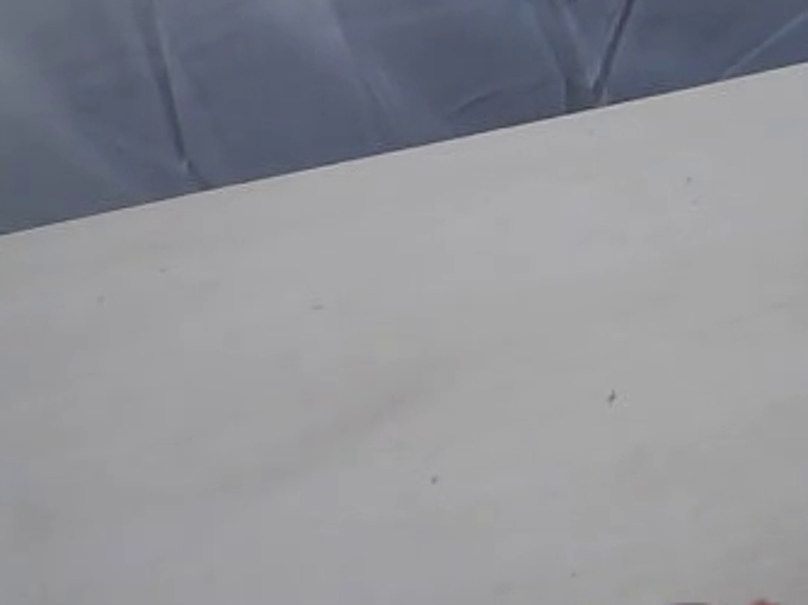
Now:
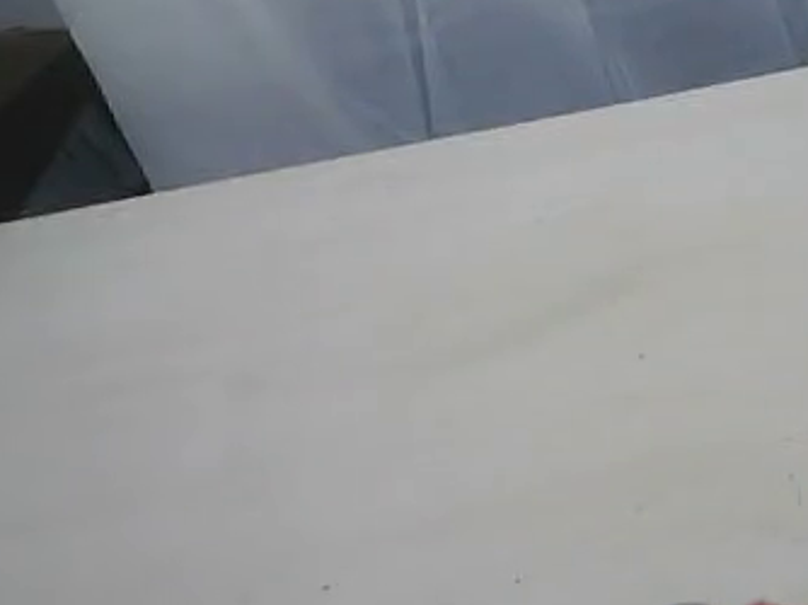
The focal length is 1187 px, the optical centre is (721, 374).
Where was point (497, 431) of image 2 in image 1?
[304, 570]
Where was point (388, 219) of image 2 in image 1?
[159, 301]
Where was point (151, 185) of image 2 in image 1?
out of view
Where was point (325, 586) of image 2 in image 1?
out of view
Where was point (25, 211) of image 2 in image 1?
out of view
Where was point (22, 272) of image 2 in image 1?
out of view
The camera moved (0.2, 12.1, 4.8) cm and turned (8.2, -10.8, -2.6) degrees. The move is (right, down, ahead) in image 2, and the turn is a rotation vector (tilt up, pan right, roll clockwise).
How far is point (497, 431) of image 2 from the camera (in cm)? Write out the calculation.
In image 1: (304, 570)
Lens distortion: small
Without the rotation = (304, 570) rotated by (-8.2, 10.8, 2.6) degrees = (521, 722)
Disparity in y = 722 - 431 = 291 px
Pixels from centre = 722 - 374 = 348 px
Depth = (focal length * move down - pixels from centre * move ahead) / disparity = (1187 * 12.1 - 348 * 4.8) / 291 = (14362.7 - 1670.4) / 291 = 12692.3 / 291 = 43.6 cm
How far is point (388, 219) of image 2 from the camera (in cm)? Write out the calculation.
In image 1: (159, 301)
Lens distortion: small
Without the rotation = (159, 301) rotated by (-8.2, 10.8, 2.6) degrees = (413, 452)
Disparity in y = 452 - 219 = 233 px
Pixels from centre = 452 - 374 = 78 px
Depth = (focal length * move down - pixels from centre * move ahead) / disparity = (1187 * 12.1 - 78 * 4.8) / 233 = (14362.7 - 374.4) / 233 = 13988.3 / 233 = 60.0 cm
